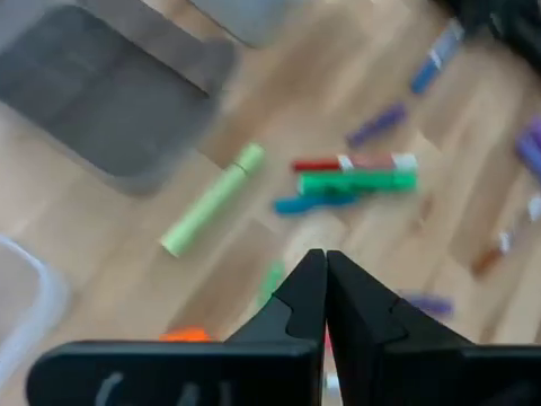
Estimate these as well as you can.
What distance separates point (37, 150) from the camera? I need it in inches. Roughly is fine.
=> 12 inches.
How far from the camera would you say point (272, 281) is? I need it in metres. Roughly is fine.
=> 0.32 metres.
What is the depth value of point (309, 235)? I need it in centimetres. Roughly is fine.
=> 34 centimetres.
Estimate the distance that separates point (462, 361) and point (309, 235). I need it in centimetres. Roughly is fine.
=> 30 centimetres.
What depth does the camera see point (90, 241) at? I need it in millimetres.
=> 302 millimetres.
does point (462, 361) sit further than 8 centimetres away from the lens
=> Nope.
